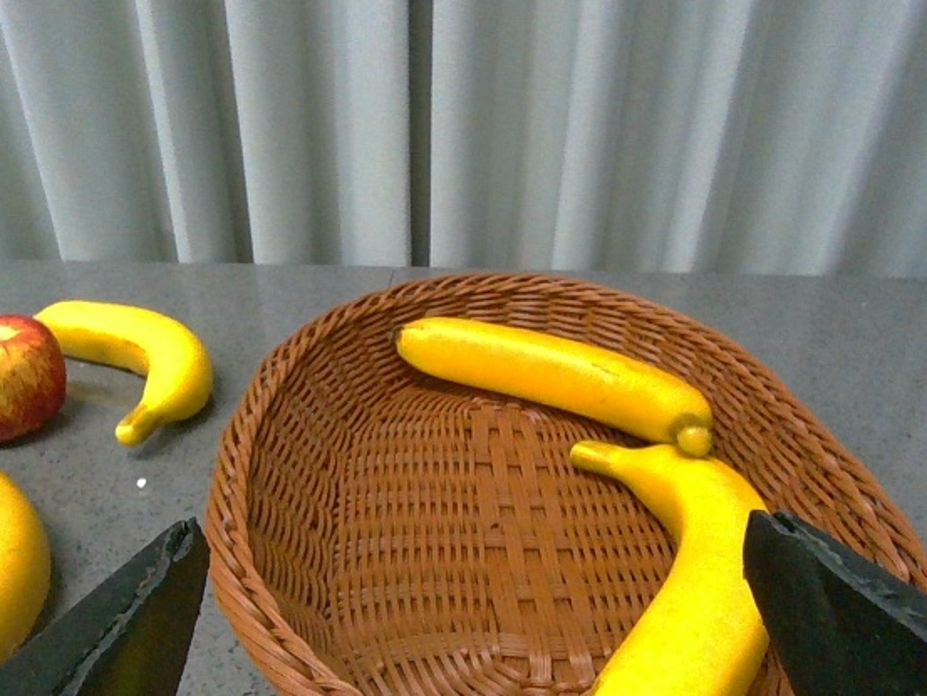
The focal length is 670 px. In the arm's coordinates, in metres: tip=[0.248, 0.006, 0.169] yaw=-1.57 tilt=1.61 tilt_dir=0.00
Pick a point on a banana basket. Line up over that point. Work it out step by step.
Banana basket: pixel (537, 284)
Spot straight below the gripper: below the picture
Error right in the picture ≈ 0.077 m
Error up in the picture ≈ 0.327 m
Picture right, in the arm's axes = (cos(yaw), sin(yaw)) = (cos(-1.57), sin(-1.57)) = (0.001, -1.000)
Picture up, in the arm's axes = (-sin(yaw), cos(yaw)) = (1.000, 0.001)
Move = error right · picture right + error up · picture up = 0.077 · (0.001, -1.000) + 0.327 · (1.000, 0.001) = (0.327, -0.077) m
Target = tip + move = (0.248, 0.006) + (0.327, -0.077) = (0.575, -0.071) m
Distance to move = √(0.327² + (-0.077)²) = 0.336 m
Lined up already (within 0.02 m)? 0.336 ≥ 0.02, so no
